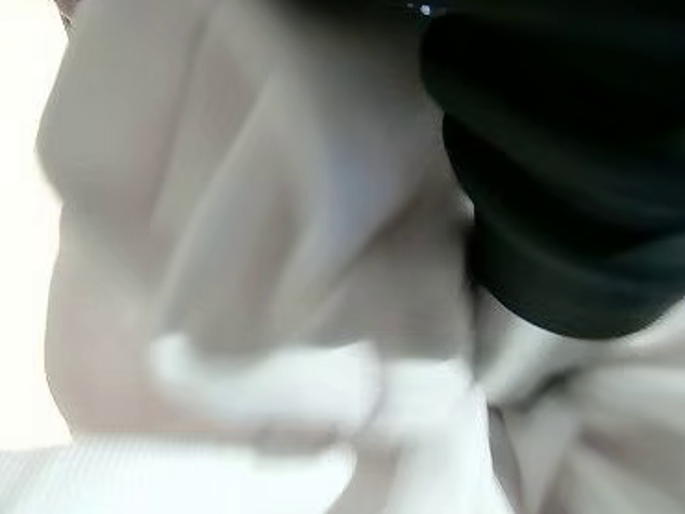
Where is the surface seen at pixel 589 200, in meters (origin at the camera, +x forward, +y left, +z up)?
(0.074, -0.029, 0.007)

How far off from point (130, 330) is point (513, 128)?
6.2 cm

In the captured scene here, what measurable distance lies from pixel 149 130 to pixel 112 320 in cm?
3.1

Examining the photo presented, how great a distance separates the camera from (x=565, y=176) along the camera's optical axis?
73 millimetres

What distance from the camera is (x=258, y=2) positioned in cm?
8.1

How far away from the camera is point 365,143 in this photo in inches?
3.32

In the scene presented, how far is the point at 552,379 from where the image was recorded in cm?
9.5

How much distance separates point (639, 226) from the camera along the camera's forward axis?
0.241ft

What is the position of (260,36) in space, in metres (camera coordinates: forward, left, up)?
(0.082, 0.012, 0.030)

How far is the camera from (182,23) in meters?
0.084

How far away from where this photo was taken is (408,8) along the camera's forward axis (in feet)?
0.262

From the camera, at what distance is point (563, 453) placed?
104 mm

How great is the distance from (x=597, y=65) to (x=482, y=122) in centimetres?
1.3

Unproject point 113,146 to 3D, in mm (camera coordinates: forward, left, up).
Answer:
(90, 36, 17)

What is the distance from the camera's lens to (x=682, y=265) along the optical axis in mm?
75

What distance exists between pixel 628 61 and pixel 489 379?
0.045 metres
